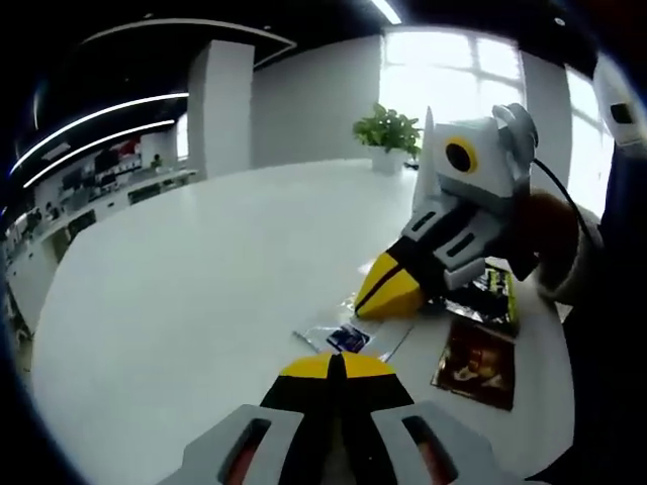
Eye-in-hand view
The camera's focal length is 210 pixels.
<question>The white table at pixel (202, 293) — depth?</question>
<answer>Roughly 16.6cm</answer>
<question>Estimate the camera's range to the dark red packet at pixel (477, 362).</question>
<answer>Roughly 10.9cm</answer>
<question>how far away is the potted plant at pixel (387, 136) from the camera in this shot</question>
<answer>Roughly 87.3cm</answer>
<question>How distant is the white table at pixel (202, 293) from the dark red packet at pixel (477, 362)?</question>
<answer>Roughly 22.7cm</answer>
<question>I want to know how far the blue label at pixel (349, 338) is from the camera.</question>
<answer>Roughly 13.6cm</answer>
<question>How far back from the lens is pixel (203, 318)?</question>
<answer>Roughly 14.0cm</answer>
